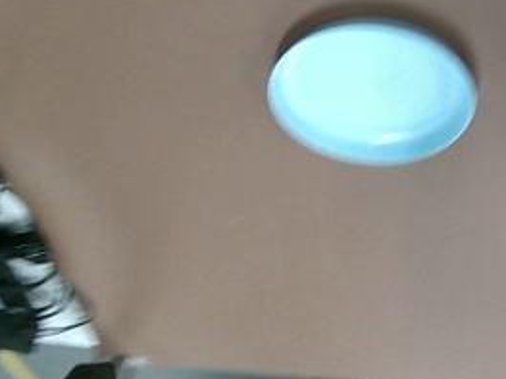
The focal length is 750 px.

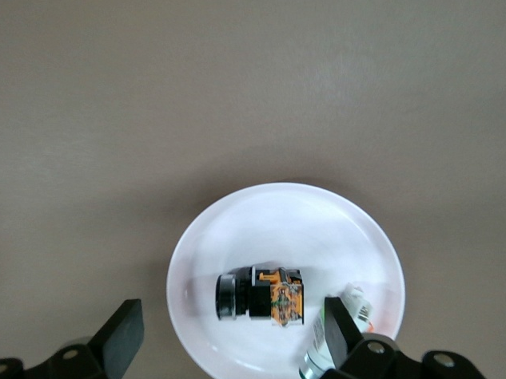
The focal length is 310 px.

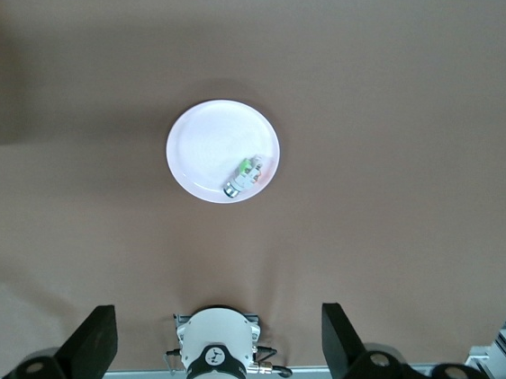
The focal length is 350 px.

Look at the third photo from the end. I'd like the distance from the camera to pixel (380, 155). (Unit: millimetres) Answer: roughly 749 mm
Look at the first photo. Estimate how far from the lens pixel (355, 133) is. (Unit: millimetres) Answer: roughly 743 mm
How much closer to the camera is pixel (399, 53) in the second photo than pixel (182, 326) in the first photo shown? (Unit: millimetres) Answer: 1011 mm
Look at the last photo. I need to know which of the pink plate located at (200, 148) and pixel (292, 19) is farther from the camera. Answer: the pink plate located at (200, 148)
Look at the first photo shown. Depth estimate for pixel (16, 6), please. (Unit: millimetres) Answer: roughly 685 mm
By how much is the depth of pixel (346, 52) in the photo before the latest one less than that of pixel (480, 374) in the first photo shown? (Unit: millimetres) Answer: 996 mm
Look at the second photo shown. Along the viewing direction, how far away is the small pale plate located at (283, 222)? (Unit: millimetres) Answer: roughly 245 mm
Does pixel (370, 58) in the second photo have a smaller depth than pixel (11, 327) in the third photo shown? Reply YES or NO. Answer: YES
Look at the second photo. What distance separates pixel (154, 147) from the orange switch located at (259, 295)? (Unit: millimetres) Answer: roughly 142 mm
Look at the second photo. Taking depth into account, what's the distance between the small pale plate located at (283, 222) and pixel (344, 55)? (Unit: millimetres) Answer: roughly 133 mm
